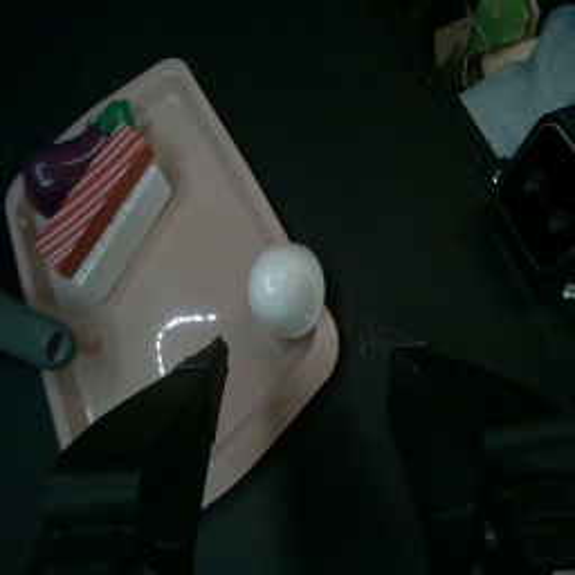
- Taking depth into account, what's the distance between point <84, 400> and the pink tray at pixel <203, 135>?
- Estimated: 14.4 cm.
- Distance from point <212, 245> to point <185, 167>?
- Best guess: 4.9 cm.
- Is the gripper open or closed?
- The gripper is open.
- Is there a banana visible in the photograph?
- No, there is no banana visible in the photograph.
- quick q: point <185, 167> under 11 cm from the cam?
- No
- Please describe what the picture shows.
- The picture shows a robotic gripper above a dark surface, near a pale pink tray holding a white egg-shaped object, a toy eggplant, and a red-and-white striped block-like item.
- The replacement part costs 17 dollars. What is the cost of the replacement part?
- 17 dollars.
